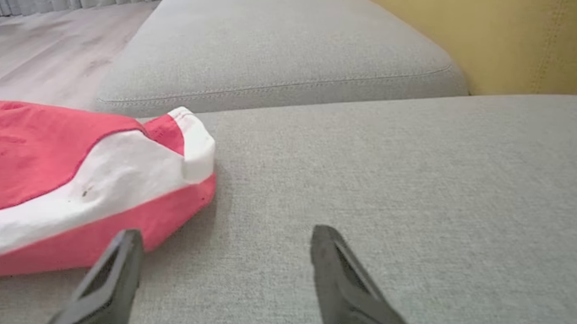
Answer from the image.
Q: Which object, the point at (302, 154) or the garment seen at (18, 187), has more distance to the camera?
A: The point at (302, 154).
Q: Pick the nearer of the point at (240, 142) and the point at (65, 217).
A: The point at (65, 217).
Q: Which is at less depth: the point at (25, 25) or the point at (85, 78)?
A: The point at (85, 78).
